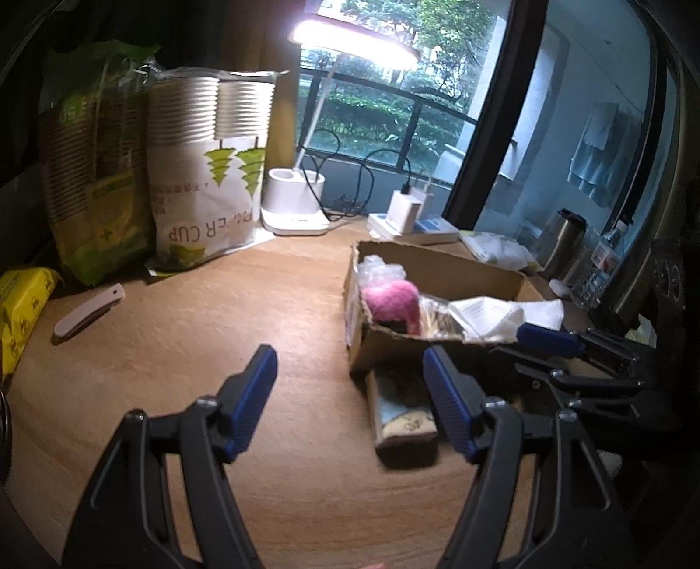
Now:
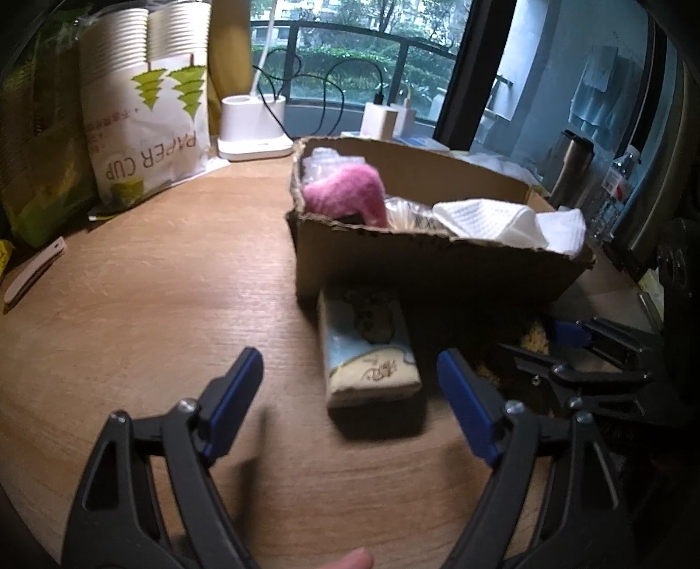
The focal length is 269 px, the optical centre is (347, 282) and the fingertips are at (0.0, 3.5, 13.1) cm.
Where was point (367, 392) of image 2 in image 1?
[404, 438]
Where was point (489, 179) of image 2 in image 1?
[492, 273]
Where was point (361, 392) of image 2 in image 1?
[401, 438]
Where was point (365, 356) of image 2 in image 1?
[404, 415]
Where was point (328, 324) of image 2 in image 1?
[379, 394]
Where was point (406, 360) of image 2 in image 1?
[428, 417]
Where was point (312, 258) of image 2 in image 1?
[371, 351]
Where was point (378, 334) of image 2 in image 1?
[411, 401]
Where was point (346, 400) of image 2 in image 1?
[390, 443]
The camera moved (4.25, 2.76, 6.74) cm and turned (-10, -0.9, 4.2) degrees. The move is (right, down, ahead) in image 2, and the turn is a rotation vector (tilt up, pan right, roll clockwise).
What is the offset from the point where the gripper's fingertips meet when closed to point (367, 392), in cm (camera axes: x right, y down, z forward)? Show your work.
In image 1: (404, 438)
Lens distortion: too large to triangulate
Depth by eye ~ 11.8 cm
Right of the camera ~ 0.9 cm
Down from the camera ~ 5.2 cm
Offset = (right, down, depth) - fingertips = (0.9, 5.2, 11.8) - (0.0, 3.5, 13.1) = (0.9, 1.7, -1.3) cm
Between the fingers? maybe
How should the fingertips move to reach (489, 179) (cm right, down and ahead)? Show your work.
In image 1: (492, 273)
Lens distortion: too large to triangulate
Depth by eye ~ 24.3 cm
Right of the camera ~ 15.3 cm
Down from the camera ~ -11.0 cm
Offset = (right, down, depth) - fingertips = (15.3, -11.0, 24.3) - (0.0, 3.5, 13.1) = (15.3, -14.5, 11.2) cm
Between the fingers? no
